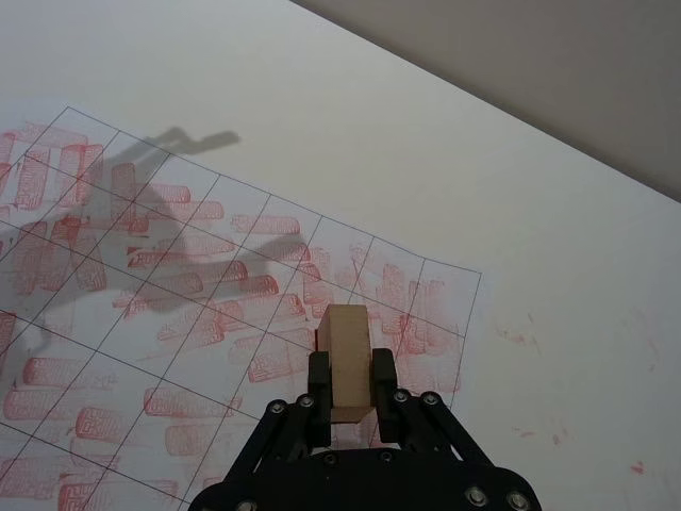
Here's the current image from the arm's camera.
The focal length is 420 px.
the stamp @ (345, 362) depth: 165mm
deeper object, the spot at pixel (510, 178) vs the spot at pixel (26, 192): The spot at pixel (510, 178)
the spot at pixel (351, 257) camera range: 236mm
